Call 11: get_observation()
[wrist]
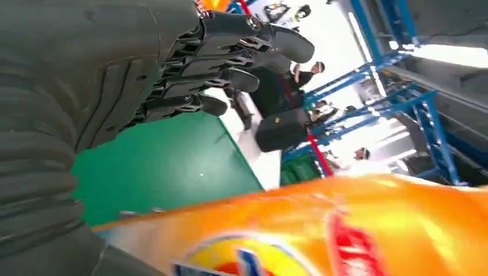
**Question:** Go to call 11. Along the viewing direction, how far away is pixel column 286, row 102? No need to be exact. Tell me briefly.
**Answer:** 2.4 metres or so.

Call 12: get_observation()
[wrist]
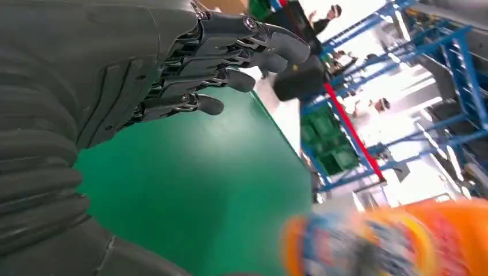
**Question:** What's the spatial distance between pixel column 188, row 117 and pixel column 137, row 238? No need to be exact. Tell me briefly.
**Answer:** About 0.3 metres, straight-line.

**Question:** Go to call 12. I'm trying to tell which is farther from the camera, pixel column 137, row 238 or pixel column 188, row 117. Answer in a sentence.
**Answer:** Pixel column 188, row 117 is more distant.

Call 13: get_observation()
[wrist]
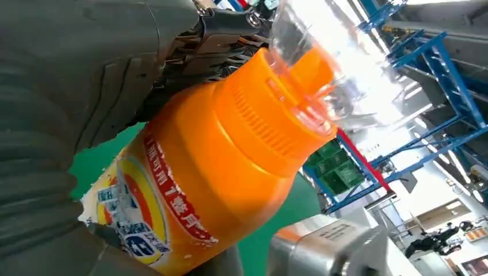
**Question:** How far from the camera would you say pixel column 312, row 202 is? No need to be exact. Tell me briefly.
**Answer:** Somewhere near 0.8 metres.

